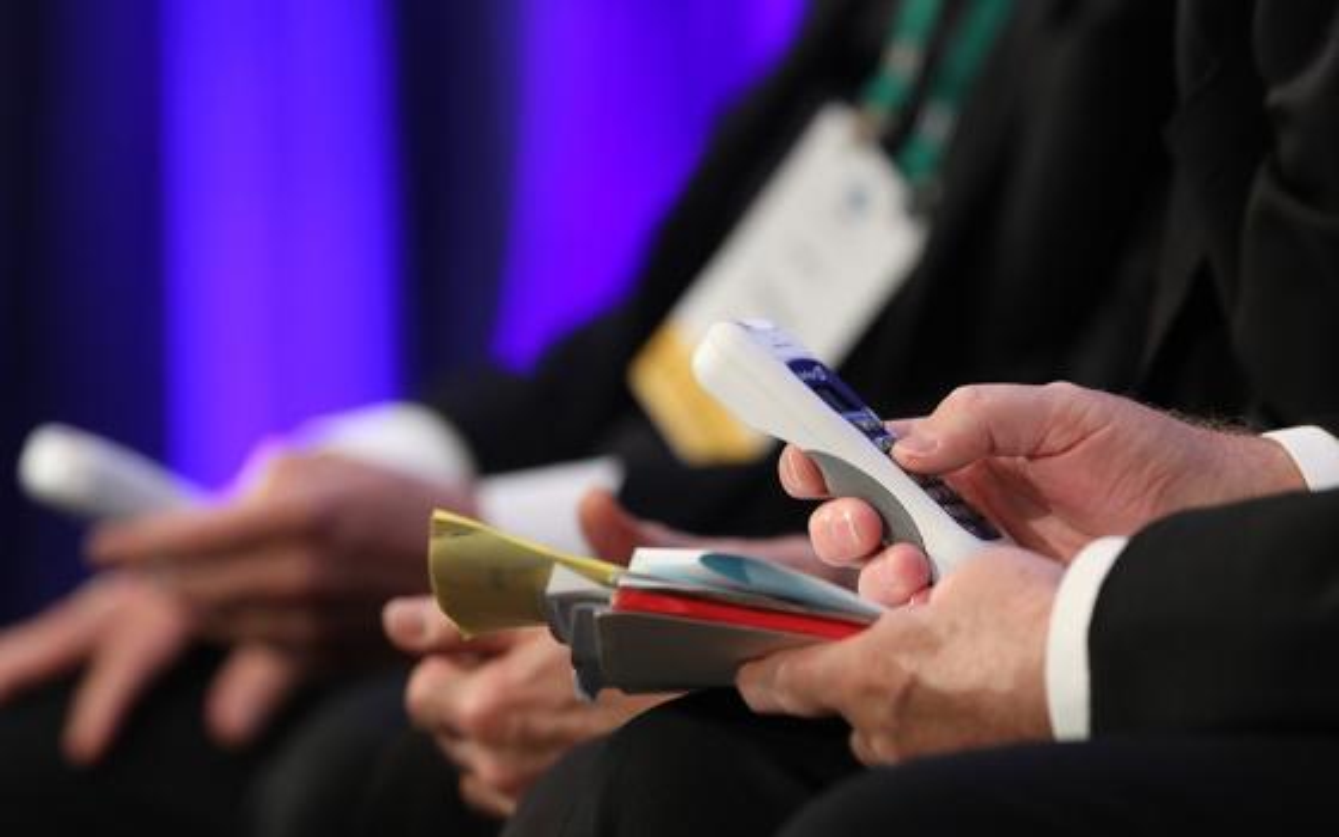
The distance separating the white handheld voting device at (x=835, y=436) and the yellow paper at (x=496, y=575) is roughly 0.5 feet.
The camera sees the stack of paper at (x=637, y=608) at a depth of 4.2 feet.
